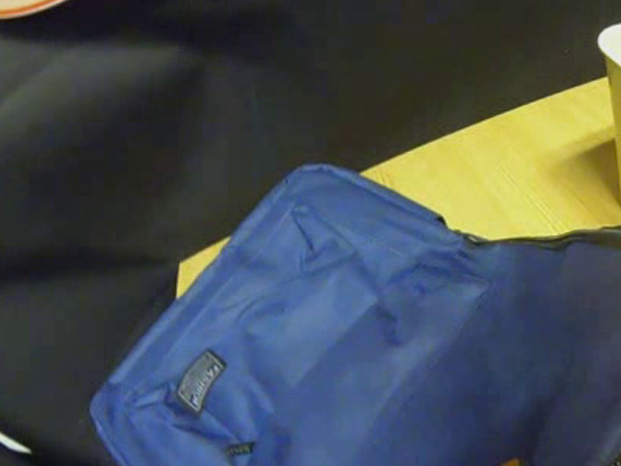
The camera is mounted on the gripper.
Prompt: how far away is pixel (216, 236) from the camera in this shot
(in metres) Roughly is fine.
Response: About 0.61 metres

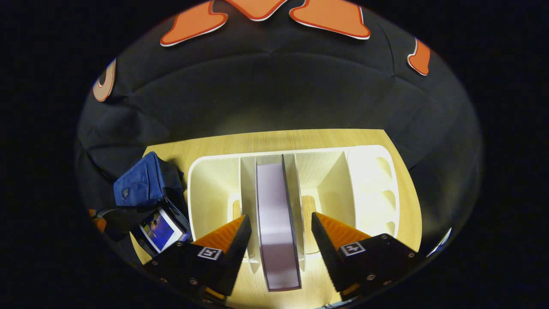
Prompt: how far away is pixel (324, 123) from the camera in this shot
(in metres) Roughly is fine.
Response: About 0.42 metres

